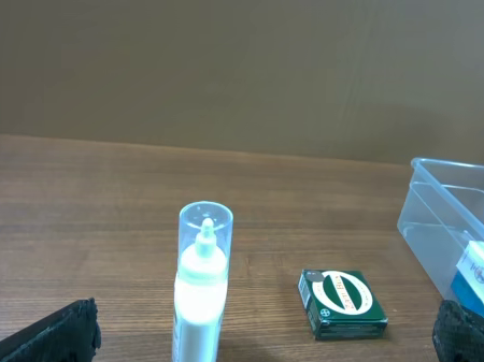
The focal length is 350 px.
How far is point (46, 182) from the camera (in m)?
0.445
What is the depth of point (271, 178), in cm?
55.6
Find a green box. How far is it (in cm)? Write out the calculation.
Position in the image: (345, 313)
Edge pixels: (303, 304), (379, 304)
Size in the image = 379 − 303 = 76 px
Actual size ≈ 6.8 cm
Distance from the camera = focal length × actual size / size in the image = 350 × 6.8 / 76 = 31.3 cm
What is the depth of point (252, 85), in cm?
57.4
